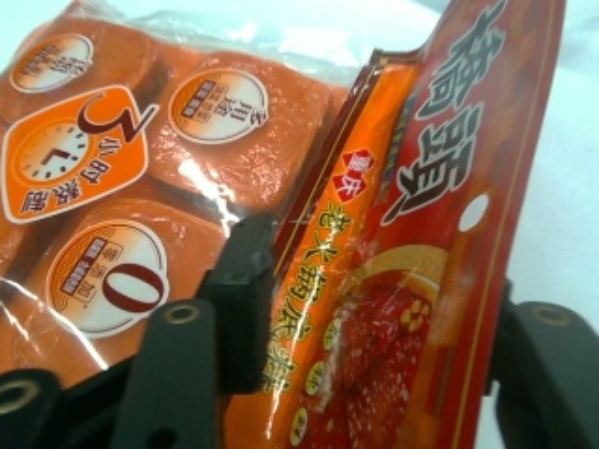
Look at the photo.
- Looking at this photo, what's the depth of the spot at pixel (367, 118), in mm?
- Approximately 147 millimeters
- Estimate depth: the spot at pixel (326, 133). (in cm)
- Approximately 14.2 centimeters
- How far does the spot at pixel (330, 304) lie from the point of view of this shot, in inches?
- Approximately 4.7 inches
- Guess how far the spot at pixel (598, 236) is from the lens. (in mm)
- Approximately 132 millimeters
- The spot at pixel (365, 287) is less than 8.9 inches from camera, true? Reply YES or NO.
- YES
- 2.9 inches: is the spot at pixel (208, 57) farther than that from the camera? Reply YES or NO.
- YES
